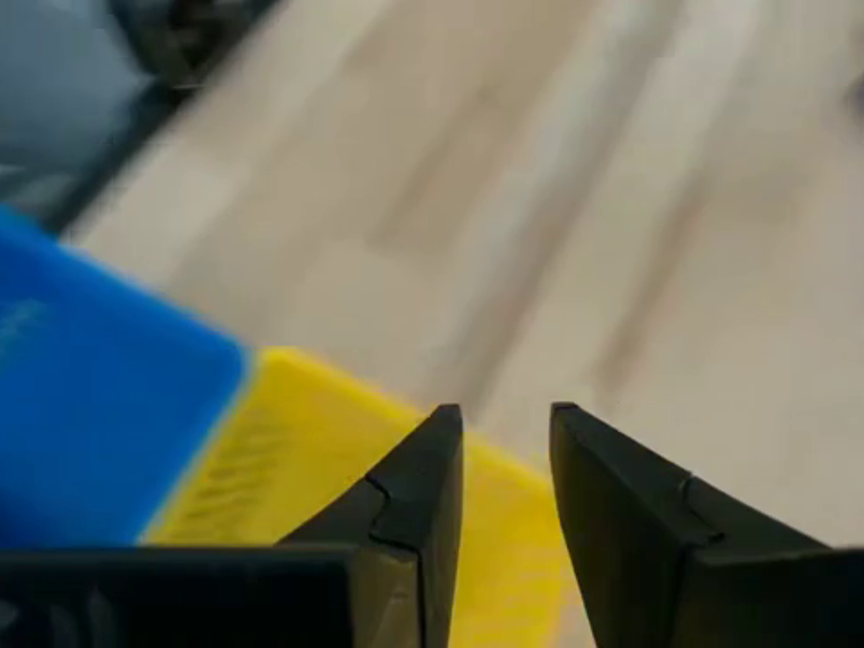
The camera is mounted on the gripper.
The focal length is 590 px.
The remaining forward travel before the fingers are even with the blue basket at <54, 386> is 0.101 metres.
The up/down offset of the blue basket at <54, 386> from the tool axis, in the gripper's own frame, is 0.042 metres down.
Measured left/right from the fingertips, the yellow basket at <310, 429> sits 0.061 metres left.
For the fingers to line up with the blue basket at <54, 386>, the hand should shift 0.160 metres left.
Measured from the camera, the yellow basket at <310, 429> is 0.213 metres away.
